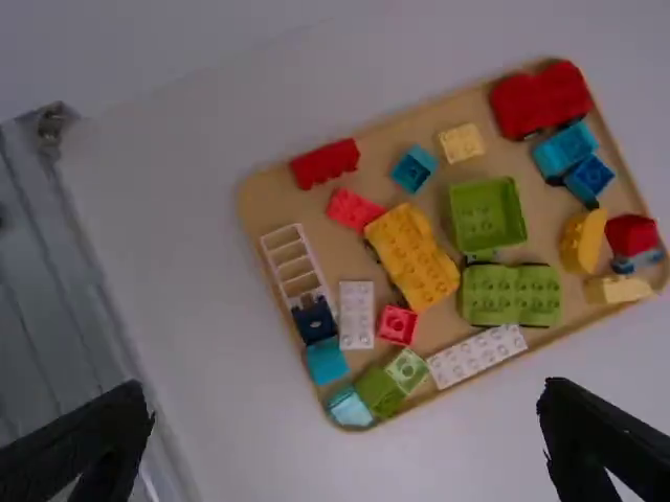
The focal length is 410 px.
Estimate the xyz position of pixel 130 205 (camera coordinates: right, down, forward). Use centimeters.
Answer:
(-21.0, -4.9, 39.9)

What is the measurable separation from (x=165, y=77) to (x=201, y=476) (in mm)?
385

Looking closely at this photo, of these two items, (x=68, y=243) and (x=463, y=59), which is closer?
(x=68, y=243)

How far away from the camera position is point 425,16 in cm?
43.2

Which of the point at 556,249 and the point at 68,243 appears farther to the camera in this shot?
the point at 556,249

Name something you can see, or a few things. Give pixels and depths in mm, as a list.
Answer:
- yellow car (414,256): 382 mm
- red blocks (355,209): 396 mm
- wooden tray (274,202): 402 mm
- curved yellow block (583,241): 383 mm
- green box (487,214): 390 mm

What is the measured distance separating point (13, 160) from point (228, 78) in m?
0.208

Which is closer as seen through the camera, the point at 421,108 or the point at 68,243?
the point at 68,243

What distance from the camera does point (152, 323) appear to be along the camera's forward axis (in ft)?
1.279

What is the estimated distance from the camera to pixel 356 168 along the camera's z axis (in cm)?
40.3

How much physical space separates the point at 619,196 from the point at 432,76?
23.0 centimetres

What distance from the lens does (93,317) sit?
1.161 ft

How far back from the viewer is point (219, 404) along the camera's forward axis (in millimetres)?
386

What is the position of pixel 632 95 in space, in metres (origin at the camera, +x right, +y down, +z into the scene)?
(0.311, -0.172, 0.436)

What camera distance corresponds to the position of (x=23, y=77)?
1.059ft

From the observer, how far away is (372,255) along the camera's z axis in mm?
401

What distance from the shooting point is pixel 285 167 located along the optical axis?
1.329 feet

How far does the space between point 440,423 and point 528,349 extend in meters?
0.112
